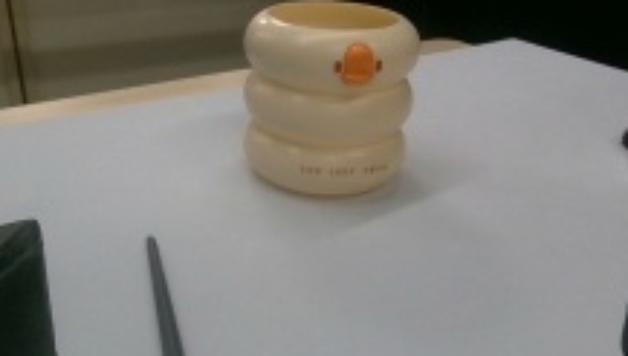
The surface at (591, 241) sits 35.2 cm from the camera.
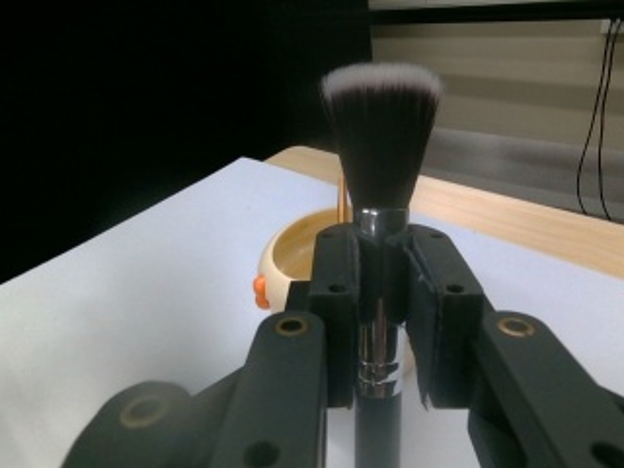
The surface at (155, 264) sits 46.7 cm from the camera.
